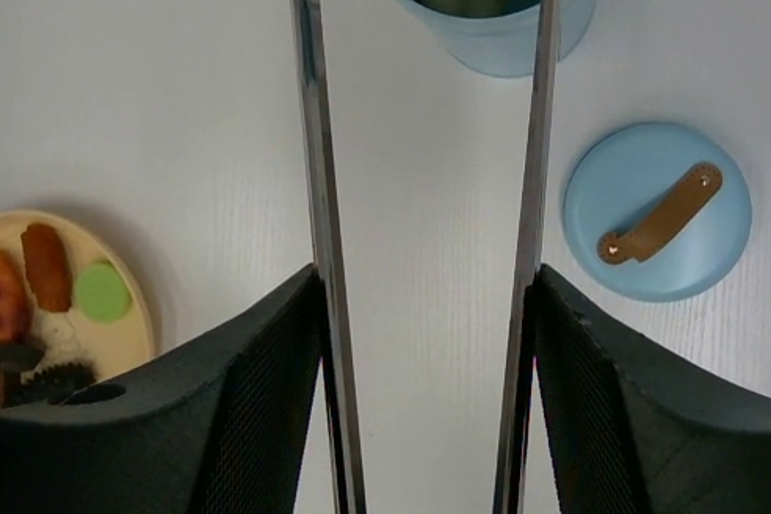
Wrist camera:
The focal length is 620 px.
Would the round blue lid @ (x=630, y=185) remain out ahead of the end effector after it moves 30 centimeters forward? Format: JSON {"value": false}
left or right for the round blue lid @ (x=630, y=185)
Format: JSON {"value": "right"}
